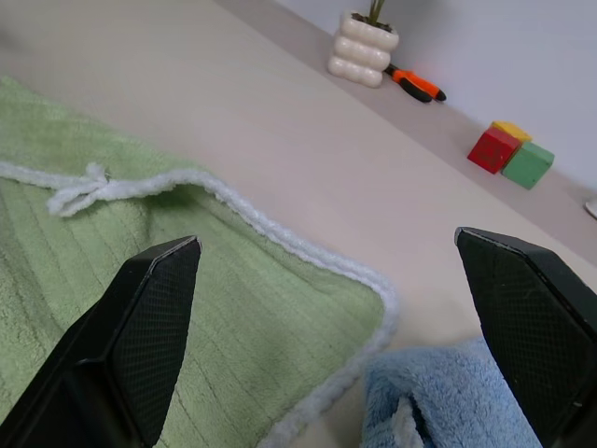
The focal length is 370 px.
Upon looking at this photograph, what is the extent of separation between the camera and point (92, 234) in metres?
0.200

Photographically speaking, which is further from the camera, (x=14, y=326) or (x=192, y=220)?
(x=192, y=220)

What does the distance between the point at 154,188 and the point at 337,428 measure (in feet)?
0.503

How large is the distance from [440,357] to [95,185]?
203 millimetres

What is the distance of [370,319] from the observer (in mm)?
218

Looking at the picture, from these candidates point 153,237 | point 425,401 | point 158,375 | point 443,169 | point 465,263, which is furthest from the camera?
point 443,169

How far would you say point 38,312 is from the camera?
0.161 meters

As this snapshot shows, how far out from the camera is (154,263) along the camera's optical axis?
0.075 m

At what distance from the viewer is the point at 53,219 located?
7.87 inches

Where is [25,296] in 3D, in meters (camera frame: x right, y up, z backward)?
(-0.122, -0.033, -0.164)

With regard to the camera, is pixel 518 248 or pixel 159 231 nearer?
pixel 518 248

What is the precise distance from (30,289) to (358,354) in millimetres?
164

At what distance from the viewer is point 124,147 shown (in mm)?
229

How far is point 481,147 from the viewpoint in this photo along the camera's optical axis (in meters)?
0.442

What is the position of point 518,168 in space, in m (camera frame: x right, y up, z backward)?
(0.268, 0.065, -0.435)

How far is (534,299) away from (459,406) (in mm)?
84

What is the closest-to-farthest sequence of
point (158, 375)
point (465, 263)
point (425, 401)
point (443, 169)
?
1. point (158, 375)
2. point (465, 263)
3. point (425, 401)
4. point (443, 169)

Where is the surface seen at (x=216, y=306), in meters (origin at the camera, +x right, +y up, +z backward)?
(-0.041, -0.044, -0.194)

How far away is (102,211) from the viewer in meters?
0.212

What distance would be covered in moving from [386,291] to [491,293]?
0.155m

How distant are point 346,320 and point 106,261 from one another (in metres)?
0.135

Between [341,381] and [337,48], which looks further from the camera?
[337,48]

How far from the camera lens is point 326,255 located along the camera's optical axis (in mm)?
243
